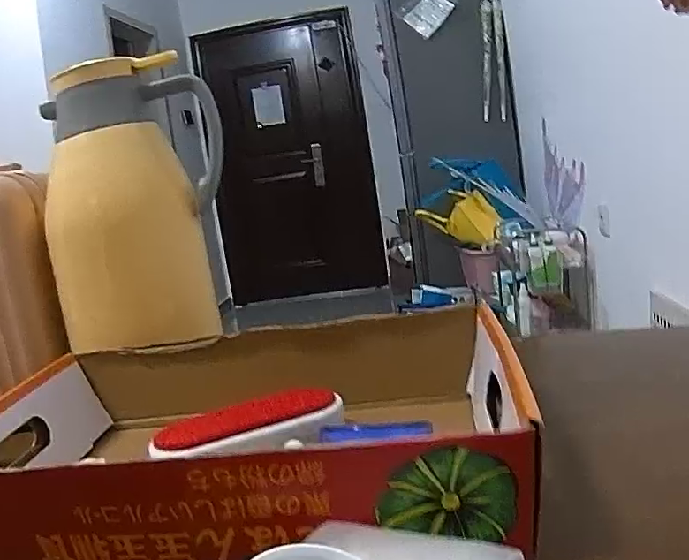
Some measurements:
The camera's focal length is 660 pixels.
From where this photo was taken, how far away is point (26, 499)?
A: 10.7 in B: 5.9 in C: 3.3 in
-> A
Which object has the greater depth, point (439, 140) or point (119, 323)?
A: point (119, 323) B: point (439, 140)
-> B
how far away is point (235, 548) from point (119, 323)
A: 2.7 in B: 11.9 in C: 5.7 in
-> B
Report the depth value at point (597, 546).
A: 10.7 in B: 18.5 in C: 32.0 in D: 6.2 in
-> A
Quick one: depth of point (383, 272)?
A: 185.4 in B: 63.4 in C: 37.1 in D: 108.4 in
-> A
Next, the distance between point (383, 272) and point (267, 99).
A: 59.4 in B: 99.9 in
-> A
